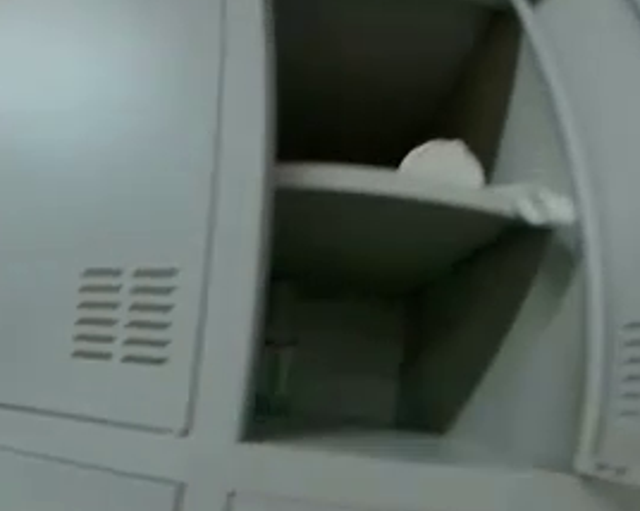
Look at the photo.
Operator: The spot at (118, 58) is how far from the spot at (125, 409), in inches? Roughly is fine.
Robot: 10
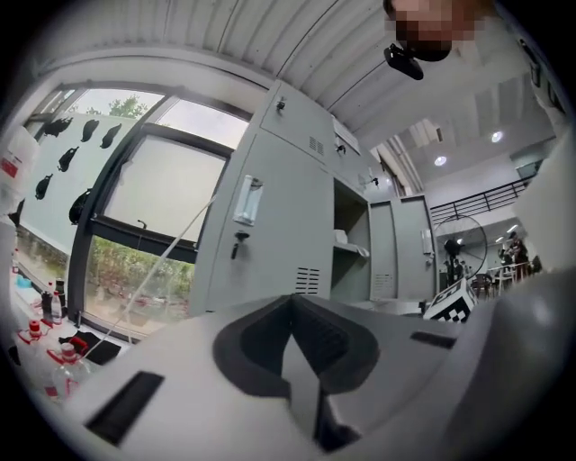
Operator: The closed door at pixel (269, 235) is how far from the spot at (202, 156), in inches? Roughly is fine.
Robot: 43
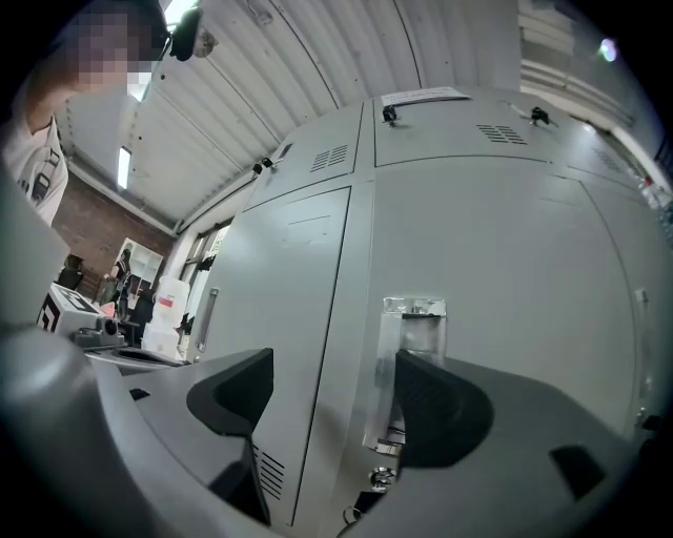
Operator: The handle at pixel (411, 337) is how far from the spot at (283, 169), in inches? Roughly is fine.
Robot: 15
